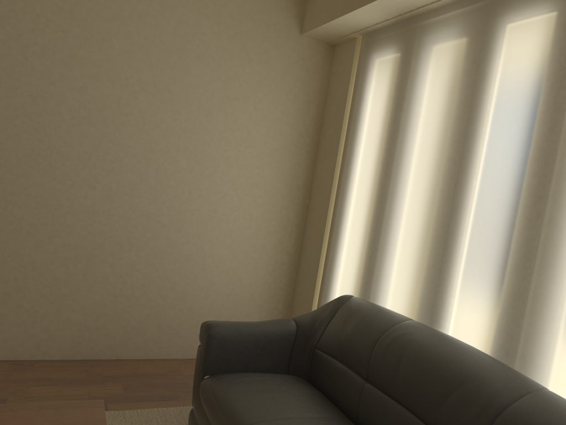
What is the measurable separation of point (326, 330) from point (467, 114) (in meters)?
1.37

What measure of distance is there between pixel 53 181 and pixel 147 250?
78 centimetres

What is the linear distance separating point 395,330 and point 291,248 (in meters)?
1.79

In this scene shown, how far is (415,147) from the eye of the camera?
2829 mm

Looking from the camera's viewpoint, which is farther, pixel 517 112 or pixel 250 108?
pixel 250 108

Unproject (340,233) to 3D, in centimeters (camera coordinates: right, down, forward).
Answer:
(41, 15, 348)

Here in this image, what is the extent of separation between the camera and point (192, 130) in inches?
141

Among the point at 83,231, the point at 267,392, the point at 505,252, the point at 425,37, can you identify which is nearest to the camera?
the point at 505,252

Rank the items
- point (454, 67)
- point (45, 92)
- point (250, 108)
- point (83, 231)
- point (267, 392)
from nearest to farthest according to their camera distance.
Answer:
point (267, 392) → point (454, 67) → point (45, 92) → point (83, 231) → point (250, 108)

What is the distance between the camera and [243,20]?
361cm

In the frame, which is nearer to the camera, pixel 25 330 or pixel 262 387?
pixel 262 387

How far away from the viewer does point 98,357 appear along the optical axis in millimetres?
3516

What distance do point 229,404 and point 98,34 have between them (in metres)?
2.48

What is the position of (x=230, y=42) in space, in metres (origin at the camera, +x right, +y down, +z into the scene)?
(-0.38, -1.24, 3.60)

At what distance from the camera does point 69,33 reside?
3.17m

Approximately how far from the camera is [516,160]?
7.18 feet

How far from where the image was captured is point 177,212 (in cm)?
360

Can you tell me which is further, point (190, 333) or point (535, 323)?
point (190, 333)

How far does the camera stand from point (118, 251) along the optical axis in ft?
11.4

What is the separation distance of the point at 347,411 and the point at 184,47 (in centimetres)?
260

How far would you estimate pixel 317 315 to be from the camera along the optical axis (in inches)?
114

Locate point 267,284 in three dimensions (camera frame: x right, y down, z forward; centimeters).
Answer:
(-12, 58, 398)

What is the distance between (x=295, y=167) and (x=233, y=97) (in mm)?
742
